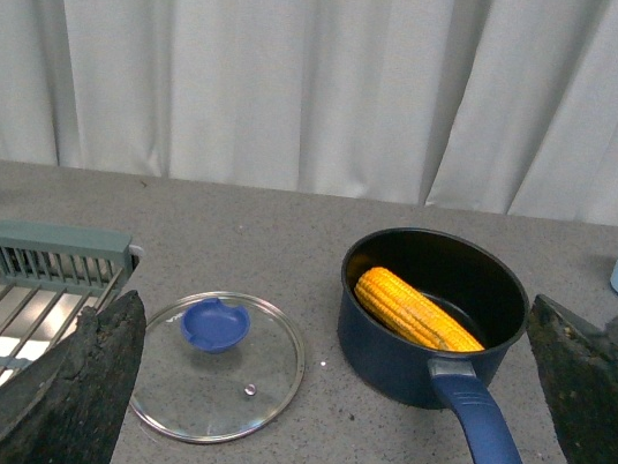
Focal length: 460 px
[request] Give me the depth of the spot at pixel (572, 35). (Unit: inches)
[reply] 22.6 inches.
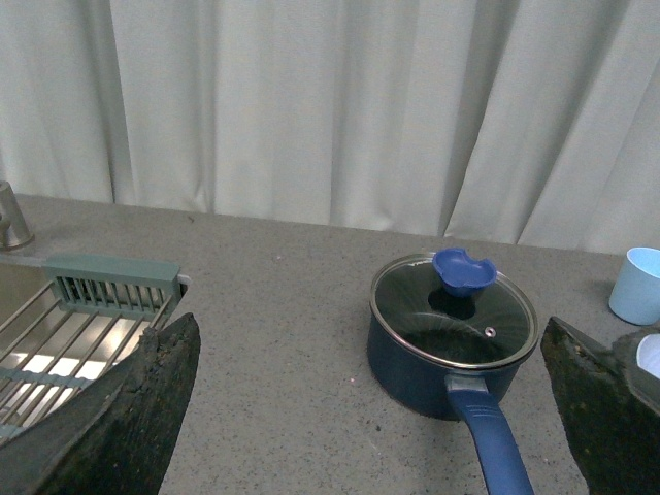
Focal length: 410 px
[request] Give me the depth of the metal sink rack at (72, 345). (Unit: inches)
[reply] 22.1 inches.
